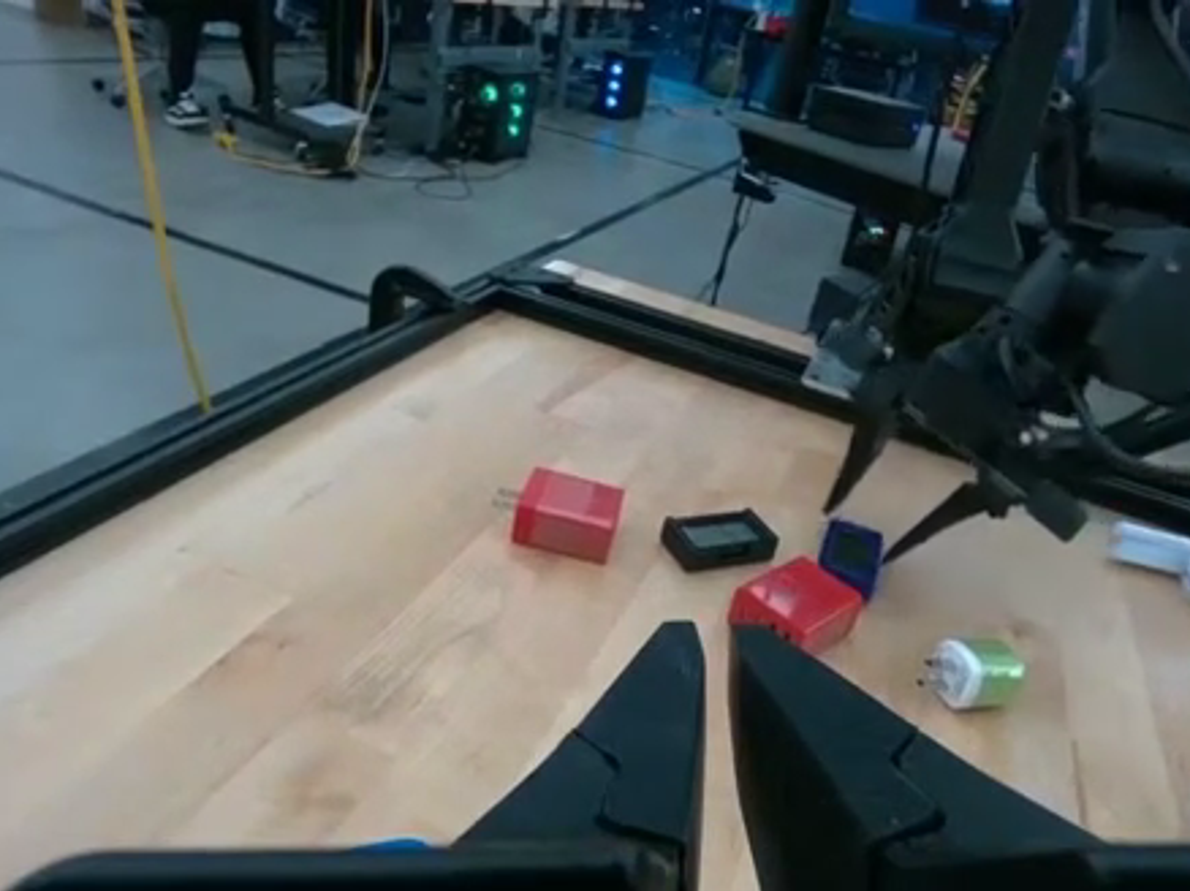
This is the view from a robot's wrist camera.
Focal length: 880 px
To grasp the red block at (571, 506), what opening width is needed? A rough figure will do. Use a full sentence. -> The red block at (571, 506) measures 0.05 m across.
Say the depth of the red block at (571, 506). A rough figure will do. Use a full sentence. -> From the viewpoint of this photo, the red block at (571, 506) is 0.49 m away.
